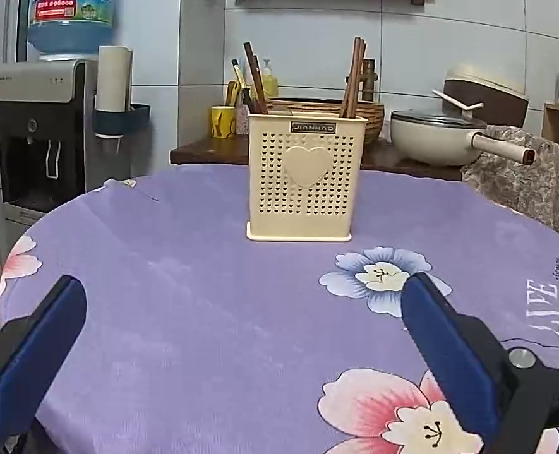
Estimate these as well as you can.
Q: Compute the depth of the cream pan at (439, 135) in camera coordinates. No need to be exact.
A: 35 inches from the camera.
Q: What's the distance to point (116, 322) from the camera position? No need to be exact.
A: Somewhere near 11 inches.
Q: The cream perforated holder at (306, 177): less than 40 inches from camera? Reply YES or NO.
A: YES.
Q: Looking at this photo, what's the depth of the desk at (218, 324)? No need to be exact.
A: Around 12 inches.
Q: Give the depth of point (11, 340) relative to the camera. No need to be exact.
A: 3 inches.
Q: Which sits in front relative to the camera, point (142, 185) or point (392, 81)?
A: I'd say point (142, 185).
Q: Roughly how far is the cream perforated holder at (306, 177) from the desk at (218, 324) in the actual scene? No need to be exact.
A: ~9 inches
Q: From where this photo was taken, how far away is point (266, 310)? No need to be exact.
A: Point (266, 310) sits about 13 inches away.
